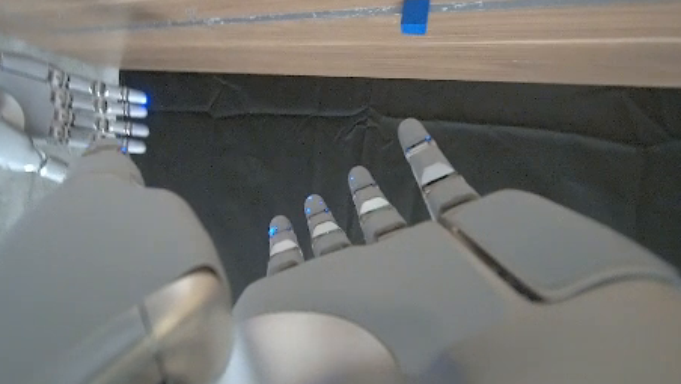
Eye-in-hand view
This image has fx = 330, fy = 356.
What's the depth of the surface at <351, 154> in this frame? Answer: 65 cm.
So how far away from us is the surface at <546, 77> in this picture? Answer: 56 cm.
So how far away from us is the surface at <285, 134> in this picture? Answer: 70 cm.
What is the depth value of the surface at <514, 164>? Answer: 57 cm.
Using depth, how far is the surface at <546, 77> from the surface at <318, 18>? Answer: 37 cm.
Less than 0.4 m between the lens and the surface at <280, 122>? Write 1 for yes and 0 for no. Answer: 0
